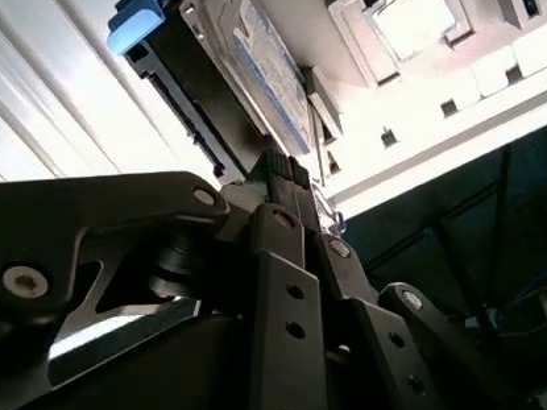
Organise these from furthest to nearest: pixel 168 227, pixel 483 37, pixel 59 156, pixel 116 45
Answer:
pixel 59 156 > pixel 483 37 > pixel 116 45 > pixel 168 227

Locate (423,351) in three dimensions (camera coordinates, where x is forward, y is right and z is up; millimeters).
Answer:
(110, 32, -31)

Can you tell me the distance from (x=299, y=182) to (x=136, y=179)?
5.9cm

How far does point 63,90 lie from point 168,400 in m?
0.289

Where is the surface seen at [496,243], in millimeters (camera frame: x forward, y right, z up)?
(1337, 558, -97)

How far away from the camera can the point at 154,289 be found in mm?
108

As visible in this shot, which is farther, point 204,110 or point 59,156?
point 59,156

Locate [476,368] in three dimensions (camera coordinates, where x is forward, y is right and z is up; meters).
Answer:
(0.105, 0.041, -0.033)

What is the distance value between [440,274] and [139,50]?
1.389 m

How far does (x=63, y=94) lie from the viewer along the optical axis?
0.318 metres

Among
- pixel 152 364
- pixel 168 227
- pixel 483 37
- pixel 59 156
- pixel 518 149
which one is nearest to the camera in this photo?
pixel 152 364

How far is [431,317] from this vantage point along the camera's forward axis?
11.8 cm

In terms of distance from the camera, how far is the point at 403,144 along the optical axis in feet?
1.122

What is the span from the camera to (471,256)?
1405 mm

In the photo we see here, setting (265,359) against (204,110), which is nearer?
(265,359)

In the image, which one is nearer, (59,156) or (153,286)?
(153,286)

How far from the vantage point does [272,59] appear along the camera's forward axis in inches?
9.14

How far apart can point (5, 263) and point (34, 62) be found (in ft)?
0.906

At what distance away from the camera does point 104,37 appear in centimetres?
30.1

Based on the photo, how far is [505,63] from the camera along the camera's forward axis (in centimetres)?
31.7

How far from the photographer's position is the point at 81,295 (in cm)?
9.2

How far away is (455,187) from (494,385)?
1.259 m
